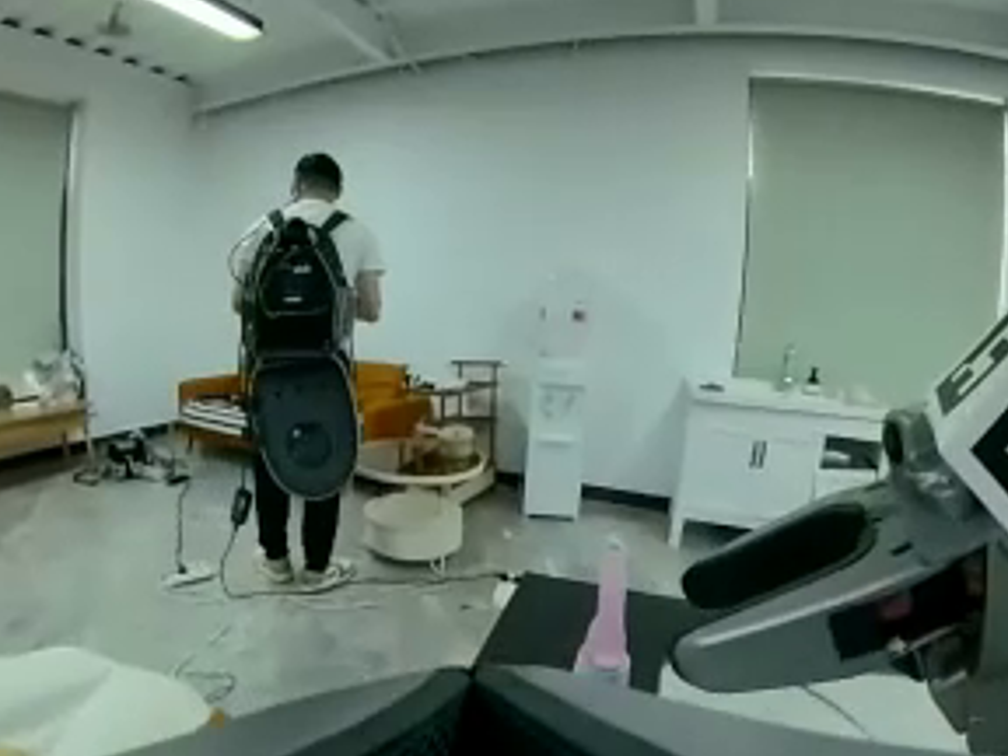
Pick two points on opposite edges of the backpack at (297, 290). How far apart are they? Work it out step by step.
Physical size ≈ 38.3 cm
Endpoints: (297, 218), (297, 351)
Apparent size = 351 - 218 = 133 px
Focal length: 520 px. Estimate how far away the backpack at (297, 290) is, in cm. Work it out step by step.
Distance from the camera = focal length * physical size / apparent size = 520 * 38.3 / 133 = 149.7 cm
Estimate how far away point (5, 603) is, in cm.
156.8
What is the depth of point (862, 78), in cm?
214.7
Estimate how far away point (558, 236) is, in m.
2.972
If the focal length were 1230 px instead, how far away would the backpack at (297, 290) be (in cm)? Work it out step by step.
Distance from the camera = focal length * physical size / apparent size = 1230 * 38.3 / 133 = 354.2 cm
